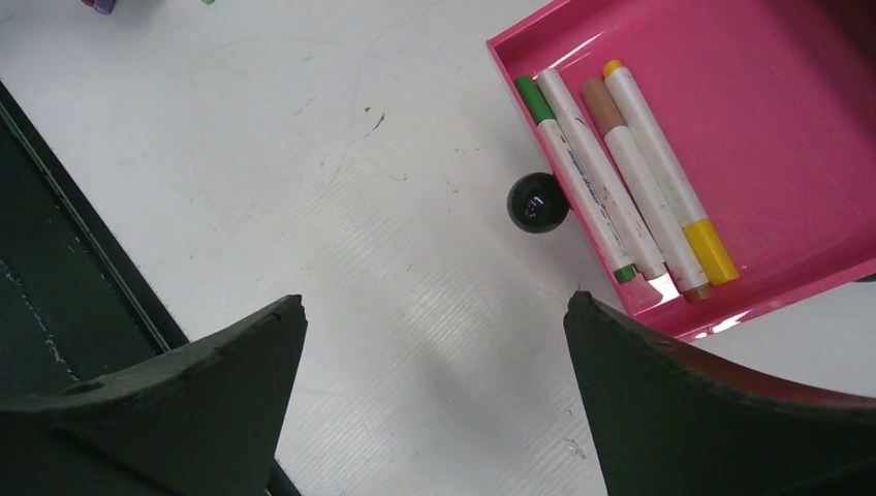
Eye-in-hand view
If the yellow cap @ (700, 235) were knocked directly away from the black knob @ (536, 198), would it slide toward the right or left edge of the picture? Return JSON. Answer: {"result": "right"}
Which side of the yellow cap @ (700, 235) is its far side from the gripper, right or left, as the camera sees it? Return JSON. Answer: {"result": "right"}
